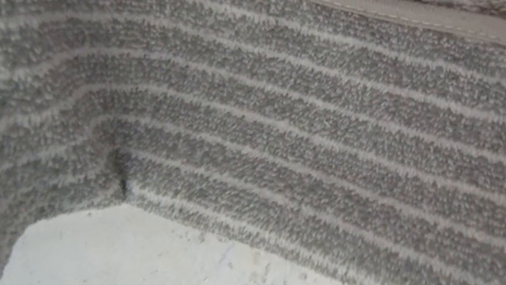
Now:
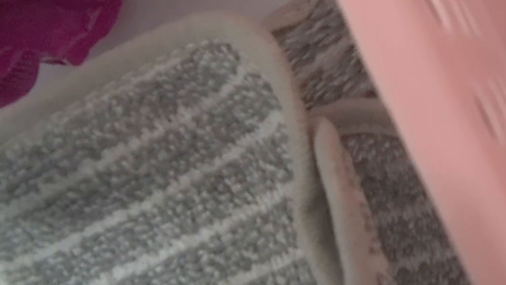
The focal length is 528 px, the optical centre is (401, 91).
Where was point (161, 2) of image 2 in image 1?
out of view
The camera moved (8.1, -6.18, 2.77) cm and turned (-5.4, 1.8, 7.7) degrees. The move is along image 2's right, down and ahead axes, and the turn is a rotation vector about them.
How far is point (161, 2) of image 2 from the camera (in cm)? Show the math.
In image 1: out of view, so can't triangulate
Estimated depth ≈ 15.4 cm
